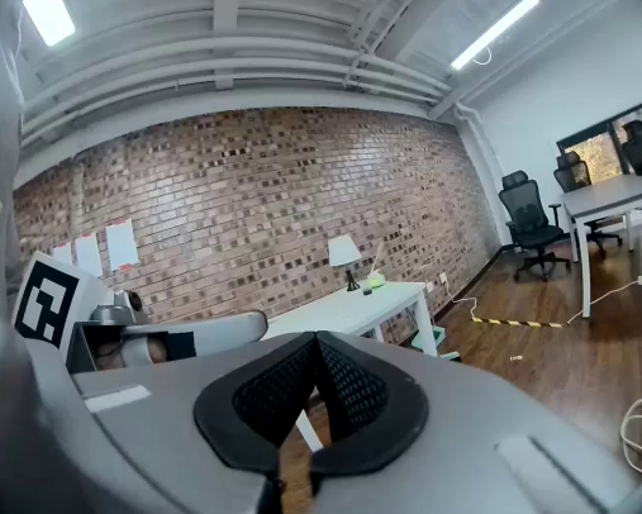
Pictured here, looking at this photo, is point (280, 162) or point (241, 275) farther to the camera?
point (280, 162)

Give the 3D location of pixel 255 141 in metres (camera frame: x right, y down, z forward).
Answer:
(-0.501, -0.877, 1.251)

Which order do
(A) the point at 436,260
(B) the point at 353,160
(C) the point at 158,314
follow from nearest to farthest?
(C) the point at 158,314 → (B) the point at 353,160 → (A) the point at 436,260

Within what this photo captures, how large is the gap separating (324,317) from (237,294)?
1.886 ft

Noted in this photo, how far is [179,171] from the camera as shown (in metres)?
1.036

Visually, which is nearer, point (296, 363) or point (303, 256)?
point (296, 363)

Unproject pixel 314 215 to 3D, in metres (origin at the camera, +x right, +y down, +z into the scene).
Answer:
(-0.045, -0.301, 1.370)

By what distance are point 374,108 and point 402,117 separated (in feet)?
1.559

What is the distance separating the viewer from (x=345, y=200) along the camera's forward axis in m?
1.480

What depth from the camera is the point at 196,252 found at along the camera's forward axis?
105.7 cm

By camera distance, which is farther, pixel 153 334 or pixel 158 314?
pixel 158 314

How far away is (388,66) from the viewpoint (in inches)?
50.66

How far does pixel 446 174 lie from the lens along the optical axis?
2134 millimetres

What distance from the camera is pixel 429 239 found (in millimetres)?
1817

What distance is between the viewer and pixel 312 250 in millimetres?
1337

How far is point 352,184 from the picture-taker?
152.7 cm

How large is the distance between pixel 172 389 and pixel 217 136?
5.294ft

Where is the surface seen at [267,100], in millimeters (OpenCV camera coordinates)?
(-459, -1353, 1311)

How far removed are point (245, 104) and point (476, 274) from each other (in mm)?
3213

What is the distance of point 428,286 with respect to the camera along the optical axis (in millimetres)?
1744

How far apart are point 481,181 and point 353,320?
3473mm

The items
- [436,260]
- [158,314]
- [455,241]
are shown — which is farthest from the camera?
[455,241]

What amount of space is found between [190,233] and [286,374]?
127.2cm
